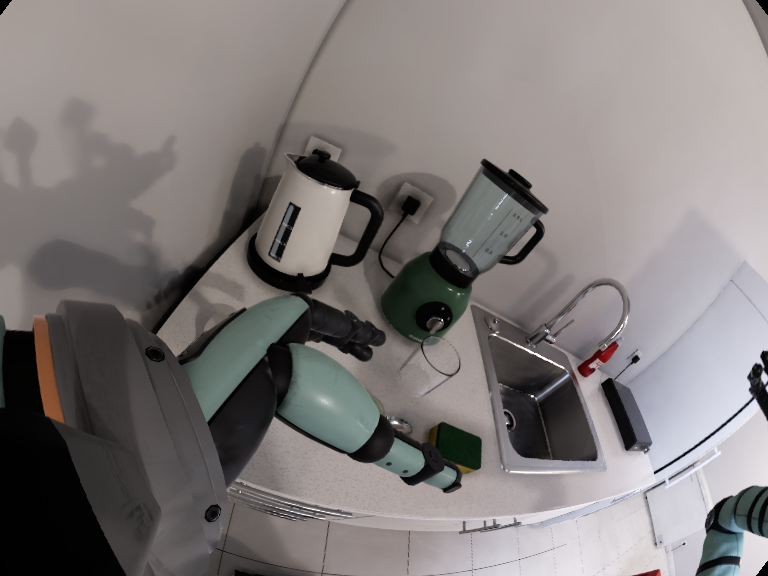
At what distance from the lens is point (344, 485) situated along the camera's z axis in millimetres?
308

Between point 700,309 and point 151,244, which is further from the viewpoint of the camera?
point 700,309

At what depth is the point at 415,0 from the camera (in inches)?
14.93

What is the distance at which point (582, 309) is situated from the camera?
0.85 meters

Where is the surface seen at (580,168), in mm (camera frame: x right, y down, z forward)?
(512, -312, 570)

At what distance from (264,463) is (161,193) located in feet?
1.20

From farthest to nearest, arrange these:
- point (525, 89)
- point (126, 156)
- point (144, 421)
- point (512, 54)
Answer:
point (525, 89)
point (512, 54)
point (126, 156)
point (144, 421)

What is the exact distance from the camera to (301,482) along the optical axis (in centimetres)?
28.6

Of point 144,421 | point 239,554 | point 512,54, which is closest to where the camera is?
point 144,421

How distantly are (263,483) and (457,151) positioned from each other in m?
0.72

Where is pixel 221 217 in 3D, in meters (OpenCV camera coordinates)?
(-0.339, -0.147, 0.512)

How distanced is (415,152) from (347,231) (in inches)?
10.78

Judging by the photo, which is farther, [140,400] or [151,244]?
[151,244]

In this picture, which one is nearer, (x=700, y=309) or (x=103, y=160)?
(x=103, y=160)

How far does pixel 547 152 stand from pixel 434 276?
0.44 meters

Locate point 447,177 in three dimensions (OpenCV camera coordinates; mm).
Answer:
(153, -266, 635)

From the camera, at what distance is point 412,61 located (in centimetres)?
47.4

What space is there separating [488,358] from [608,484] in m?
0.61

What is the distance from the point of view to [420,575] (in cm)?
81.9

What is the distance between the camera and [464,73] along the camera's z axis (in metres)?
0.48

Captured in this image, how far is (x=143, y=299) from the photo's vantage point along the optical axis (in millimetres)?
321

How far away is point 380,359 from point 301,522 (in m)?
0.95

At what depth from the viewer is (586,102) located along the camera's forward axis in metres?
0.46
